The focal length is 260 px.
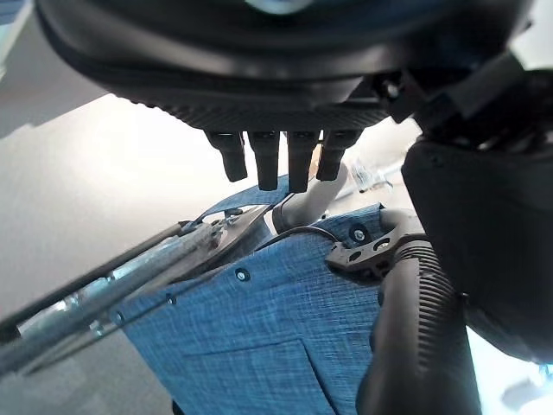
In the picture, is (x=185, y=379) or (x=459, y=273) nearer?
(x=459, y=273)

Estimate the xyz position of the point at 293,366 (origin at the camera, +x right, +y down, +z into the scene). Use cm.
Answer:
(0.3, 10.2, 17.9)

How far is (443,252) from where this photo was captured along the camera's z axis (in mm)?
64

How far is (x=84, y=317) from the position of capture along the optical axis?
0.208 m

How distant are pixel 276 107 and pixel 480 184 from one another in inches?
1.85

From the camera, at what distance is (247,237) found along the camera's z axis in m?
0.206

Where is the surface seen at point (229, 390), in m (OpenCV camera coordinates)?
(-0.049, 0.145, 0.220)

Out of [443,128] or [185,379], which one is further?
[185,379]

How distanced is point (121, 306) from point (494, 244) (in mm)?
262

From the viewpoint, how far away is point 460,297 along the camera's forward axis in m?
0.066

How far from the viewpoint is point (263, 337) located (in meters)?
0.183

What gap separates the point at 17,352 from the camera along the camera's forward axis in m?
0.179

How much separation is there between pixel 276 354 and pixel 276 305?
4.1 centimetres

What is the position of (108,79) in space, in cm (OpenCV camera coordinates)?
(-3.8, -2.9, 5.5)

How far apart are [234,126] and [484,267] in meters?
0.077

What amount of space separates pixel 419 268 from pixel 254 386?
187mm

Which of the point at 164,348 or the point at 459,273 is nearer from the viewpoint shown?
the point at 459,273

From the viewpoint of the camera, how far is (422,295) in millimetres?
64

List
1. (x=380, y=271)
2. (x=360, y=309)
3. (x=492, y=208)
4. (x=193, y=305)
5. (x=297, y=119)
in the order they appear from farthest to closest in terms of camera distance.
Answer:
(x=193, y=305), (x=360, y=309), (x=380, y=271), (x=297, y=119), (x=492, y=208)

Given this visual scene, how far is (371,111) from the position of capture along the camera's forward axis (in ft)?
0.234

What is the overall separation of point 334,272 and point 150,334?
7.51 inches

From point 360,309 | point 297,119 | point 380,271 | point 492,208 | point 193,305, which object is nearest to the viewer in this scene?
point 492,208

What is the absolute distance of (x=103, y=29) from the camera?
0.045 metres
